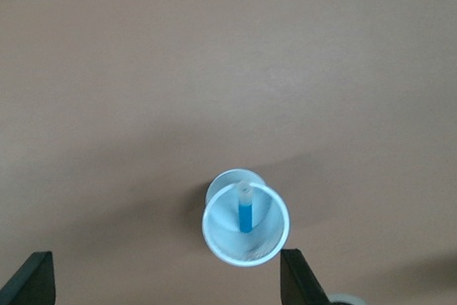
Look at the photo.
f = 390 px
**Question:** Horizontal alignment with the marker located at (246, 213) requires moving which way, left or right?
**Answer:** Right

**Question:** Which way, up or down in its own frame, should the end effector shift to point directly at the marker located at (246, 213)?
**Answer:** Down

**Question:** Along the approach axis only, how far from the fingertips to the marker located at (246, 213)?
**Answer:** 262 mm

